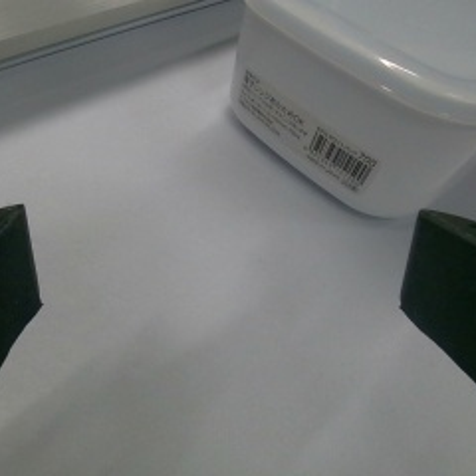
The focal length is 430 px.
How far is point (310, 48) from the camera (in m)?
0.149
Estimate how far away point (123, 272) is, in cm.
15.2
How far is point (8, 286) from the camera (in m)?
0.086
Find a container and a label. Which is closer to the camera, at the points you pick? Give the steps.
Container: pixel (381, 84), depth ≈ 13.7 cm
Label: pixel (308, 137), depth ≈ 17.3 cm
Comparison: 13.7 < 17.3
Closer to the camera: container
